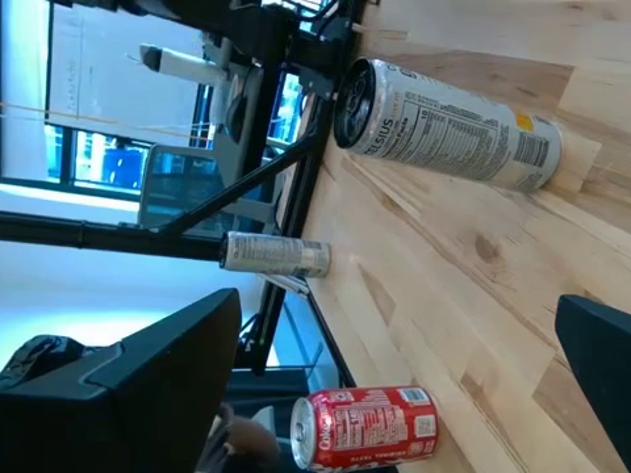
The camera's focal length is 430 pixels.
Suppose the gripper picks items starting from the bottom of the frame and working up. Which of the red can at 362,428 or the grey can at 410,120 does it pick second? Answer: the grey can
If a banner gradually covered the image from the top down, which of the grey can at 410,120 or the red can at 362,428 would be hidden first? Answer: the grey can
